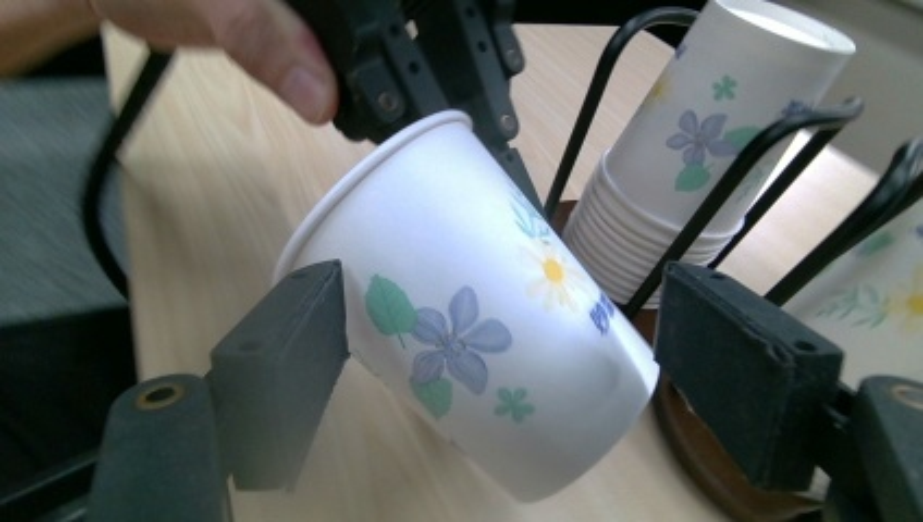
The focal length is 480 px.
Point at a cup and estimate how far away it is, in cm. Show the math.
Pixel: (488, 331)
Endpoints: (347, 174), (615, 442)
Size in pixels = √((615 − 347)² + (442 − 174)²) = 379 px
True size ≈ 8.2 cm
Distance from the camera = focal length × true size / size in pixels = 480 × 8.2 / 379 = 10.4 cm
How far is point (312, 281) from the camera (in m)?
0.082
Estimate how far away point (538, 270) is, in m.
0.107
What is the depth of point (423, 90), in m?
0.123
